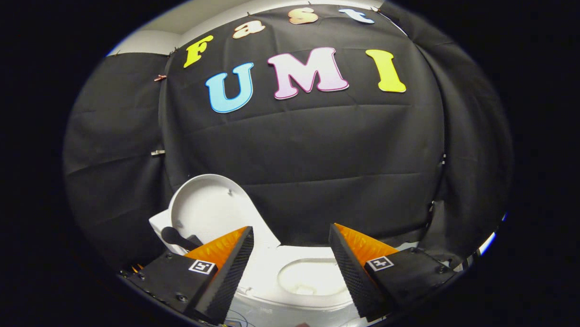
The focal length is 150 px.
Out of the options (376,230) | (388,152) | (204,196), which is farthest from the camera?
(376,230)

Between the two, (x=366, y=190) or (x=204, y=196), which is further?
(x=366, y=190)

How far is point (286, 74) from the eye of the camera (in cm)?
62.1

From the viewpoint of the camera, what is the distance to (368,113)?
23.54 inches

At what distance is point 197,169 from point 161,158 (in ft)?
1.18

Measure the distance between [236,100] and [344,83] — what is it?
55.1 cm

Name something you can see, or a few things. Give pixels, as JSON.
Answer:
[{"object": "toilet lid", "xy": [211, 210]}]

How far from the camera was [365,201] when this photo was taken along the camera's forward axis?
0.70m

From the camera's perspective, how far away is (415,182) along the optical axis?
61.6 centimetres

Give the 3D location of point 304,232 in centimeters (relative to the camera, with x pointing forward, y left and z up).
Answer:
(82.6, -8.4, -47.4)

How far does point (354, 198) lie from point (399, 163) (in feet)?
1.02

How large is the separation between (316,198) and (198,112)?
899mm

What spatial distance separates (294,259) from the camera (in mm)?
460

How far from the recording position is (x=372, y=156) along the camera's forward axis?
25.38 inches

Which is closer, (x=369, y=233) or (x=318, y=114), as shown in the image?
(x=318, y=114)

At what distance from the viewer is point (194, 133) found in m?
0.82

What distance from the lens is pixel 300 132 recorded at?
0.69m

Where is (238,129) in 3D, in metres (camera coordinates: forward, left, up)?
(0.748, 0.269, 0.199)
